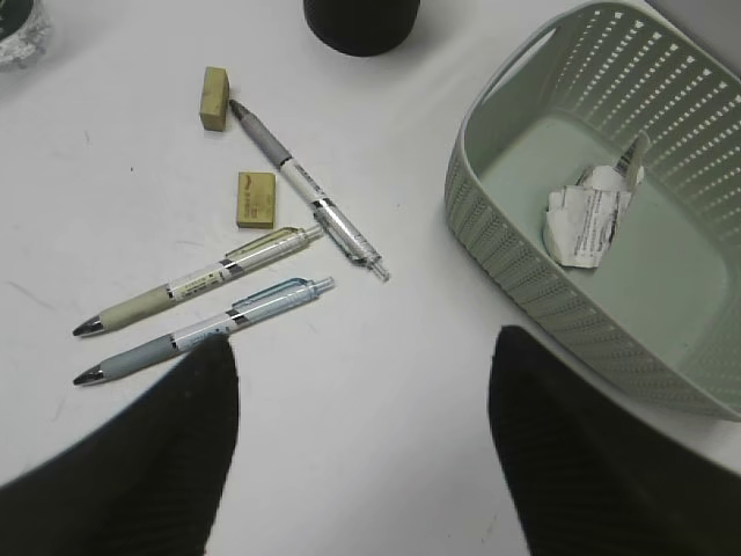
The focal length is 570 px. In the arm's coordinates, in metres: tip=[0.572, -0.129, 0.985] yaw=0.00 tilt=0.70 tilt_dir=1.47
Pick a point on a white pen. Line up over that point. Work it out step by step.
White pen: pixel (284, 242)
Spot straight below the gripper: (327, 399)
Error right in the image: about -0.027 m
Error up in the image: about 0.088 m
Image right, in the arm's axes = (cos(yaw), sin(yaw)) = (cos(0.00), sin(0.00)) = (1.000, 0.000)
Image up, in the arm's axes = (-sin(yaw), cos(yaw)) = (0.000, 1.000)
Move = error right * image right + error up * image up = -0.027 * (1.000, 0.000) + 0.088 * (0.000, 1.000) = (-0.027, 0.088) m
Goal = tip + move = (0.572, -0.129) + (-0.027, 0.088) = (0.545, -0.041) m
Distance to move = sqrt((-0.027)^2 + 0.088^2) = 0.092 m
Already lined up (within 0.02 m)? 0.092 >= 0.02, so no
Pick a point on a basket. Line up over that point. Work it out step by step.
Basket: pixel (606, 74)
Spot straight below the gripper: (327, 399)
Error right in the image: about 0.163 m
Error up in the image: about 0.188 m
Image right, in the arm's axes = (cos(yaw), sin(yaw)) = (cos(0.00), sin(0.00)) = (1.000, 0.000)
Image up, in the arm's axes = (-sin(yaw), cos(yaw)) = (0.000, 1.000)
Move = error right * image right + error up * image up = 0.163 * (1.000, 0.000) + 0.188 * (0.000, 1.000) = (0.163, 0.188) m
Goal = tip + move = (0.572, -0.129) + (0.163, 0.188) = (0.735, 0.059) m
Distance to move = sqrt(0.163^2 + 0.188^2) = 0.249 m
Already lined up (within 0.02 m)? 0.249 >= 0.02, so no
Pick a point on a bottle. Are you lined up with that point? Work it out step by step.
Bottle: pixel (359, 28)
Spot straight below the gripper: (327, 399)
Error right in the image: about 0.016 m
Error up in the image: about 0.223 m
Image right, in the arm's axes = (cos(yaw), sin(yaw)) = (cos(0.00), sin(0.00)) = (1.000, 0.000)
Image up, in the arm's axes = (-sin(yaw), cos(yaw)) = (0.000, 1.000)
Move = error right * image right + error up * image up = 0.016 * (1.000, 0.000) + 0.223 * (0.000, 1.000) = (0.016, 0.223) m
Goal = tip + move = (0.572, -0.129) + (0.016, 0.223) = (0.588, 0.094) m
Distance to move = sqrt(0.016^2 + 0.223^2) = 0.224 m
Lined up (within 0.02 m)? 0.224 >= 0.02, so no
